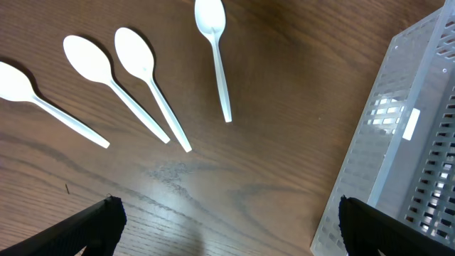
gripper-frame offset to the white spoon at pixel <209, 28>? Report lengths in meters. Round it.
Answer:
Left 0.03 metres, up 0.06 metres, forward 0.25 metres.
